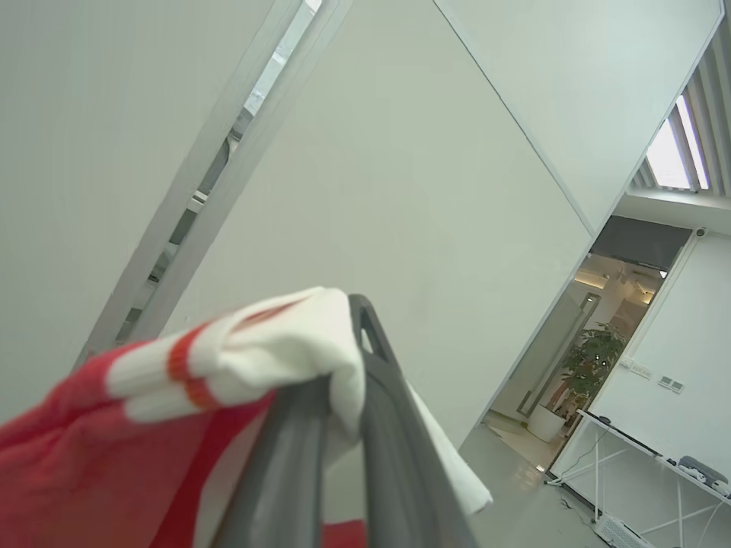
Question: Judge whether the spot at [560, 497] lies more than 2 m away from the camera. (Y/N)
Answer: Y

Question: Of the spot at [458, 49] and the spot at [725, 183], which is a longer way from the camera? Tell me briefly.
Answer: the spot at [725, 183]

Question: Please tell me the depth of the spot at [662, 466] as seen from the camera. Answer in a sentence.
Answer: I'd estimate 2.63 m.

Question: Please tell me the depth of the spot at [649, 132] as seen from the camera. Answer in a sentence.
Answer: The camera is 1.15 m from the spot at [649, 132].

Question: From this vantage point, how far off is the spot at [503, 165]? Answer in a sentence.
Answer: Its depth is about 0.86 m.

Question: The spot at [556, 525] — depth? Tell me briefly.
Answer: Depth: 2.42 m.

